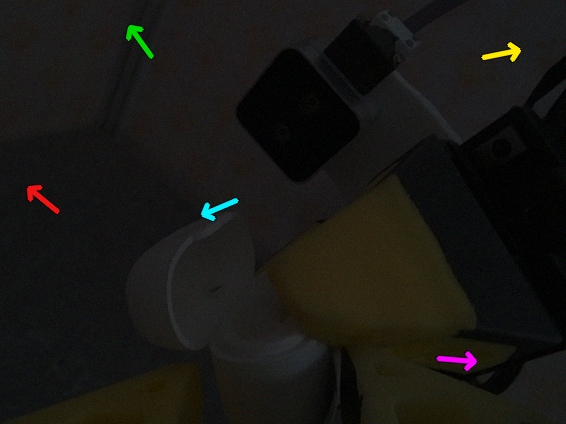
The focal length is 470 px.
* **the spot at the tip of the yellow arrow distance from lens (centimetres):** 57
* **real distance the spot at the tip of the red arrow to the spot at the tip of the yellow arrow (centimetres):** 66
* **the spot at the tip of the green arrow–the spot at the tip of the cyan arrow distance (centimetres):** 34
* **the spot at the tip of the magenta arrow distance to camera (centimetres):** 11
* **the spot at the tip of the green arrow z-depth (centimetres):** 76
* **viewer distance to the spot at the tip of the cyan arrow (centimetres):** 79
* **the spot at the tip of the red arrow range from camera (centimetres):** 63
